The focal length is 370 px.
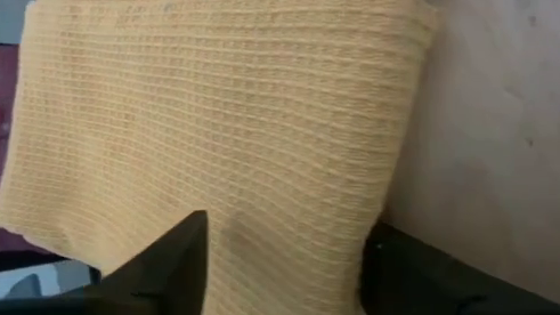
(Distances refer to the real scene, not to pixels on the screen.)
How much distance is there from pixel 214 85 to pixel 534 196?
80 millimetres

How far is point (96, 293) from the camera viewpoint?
5.6 centimetres

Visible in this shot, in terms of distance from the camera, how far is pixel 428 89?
8.2 cm

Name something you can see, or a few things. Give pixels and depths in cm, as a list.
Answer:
- cloth (224, 105): 10.4 cm

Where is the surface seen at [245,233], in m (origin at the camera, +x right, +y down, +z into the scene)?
(-0.010, 0.021, 0.101)

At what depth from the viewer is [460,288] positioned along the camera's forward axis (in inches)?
2.59

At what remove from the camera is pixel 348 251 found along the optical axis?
3.47 inches

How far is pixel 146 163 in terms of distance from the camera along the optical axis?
128mm

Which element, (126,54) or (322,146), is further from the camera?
(126,54)

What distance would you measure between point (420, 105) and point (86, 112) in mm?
125

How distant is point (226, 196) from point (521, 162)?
0.229ft

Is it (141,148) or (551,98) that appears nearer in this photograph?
(551,98)

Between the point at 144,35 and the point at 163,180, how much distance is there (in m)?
0.050

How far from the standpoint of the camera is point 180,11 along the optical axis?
0.112 meters

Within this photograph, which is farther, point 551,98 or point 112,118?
point 112,118

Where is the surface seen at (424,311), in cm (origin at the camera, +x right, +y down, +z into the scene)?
(2.7, 2.9, 7.1)

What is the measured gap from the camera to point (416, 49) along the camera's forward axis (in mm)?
80

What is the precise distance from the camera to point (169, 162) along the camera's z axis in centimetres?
12.0
